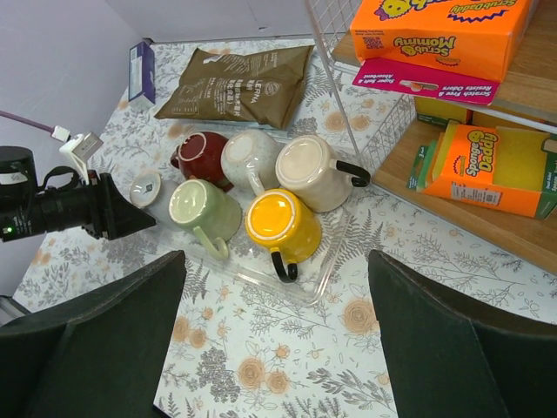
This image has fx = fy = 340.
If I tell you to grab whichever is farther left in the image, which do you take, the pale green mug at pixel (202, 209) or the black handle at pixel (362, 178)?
the pale green mug

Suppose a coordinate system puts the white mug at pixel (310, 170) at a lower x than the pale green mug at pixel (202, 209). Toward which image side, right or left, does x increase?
left

